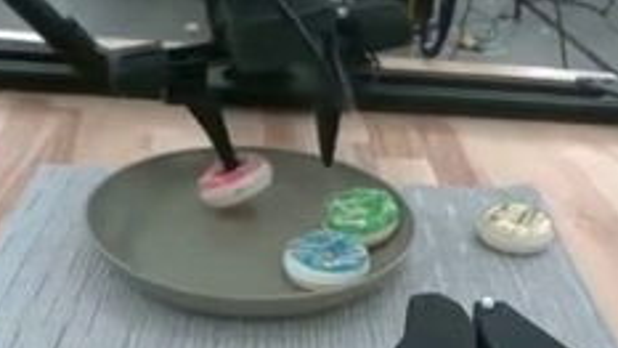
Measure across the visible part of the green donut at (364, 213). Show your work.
Physical span: about 4.6 cm
Edges: (324, 217), (399, 217)
Span in pixels = 399 - 324 = 75 px
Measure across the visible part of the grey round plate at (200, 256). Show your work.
Physical span: about 19.0 cm
Edges: (91, 233), (412, 233)
Span in pixels = 412 - 91 = 321 px
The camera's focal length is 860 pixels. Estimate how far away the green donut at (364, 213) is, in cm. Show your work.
Depth = focal length * physical span / span in pixels = 860 * 4.6 / 75 = 52.7 cm
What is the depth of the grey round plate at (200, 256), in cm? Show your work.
Depth = focal length * physical span / span in pixels = 860 * 19.0 / 321 = 50.9 cm
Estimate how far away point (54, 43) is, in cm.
71.7
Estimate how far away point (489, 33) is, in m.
3.99
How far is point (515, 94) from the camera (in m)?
0.83
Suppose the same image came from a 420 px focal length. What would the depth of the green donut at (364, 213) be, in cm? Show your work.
Depth = focal length * physical span / span in pixels = 420 * 4.6 / 75 = 25.8 cm
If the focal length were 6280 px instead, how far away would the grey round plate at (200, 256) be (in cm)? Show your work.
Depth = focal length * physical span / span in pixels = 6280 * 19.0 / 321 = 371.7 cm
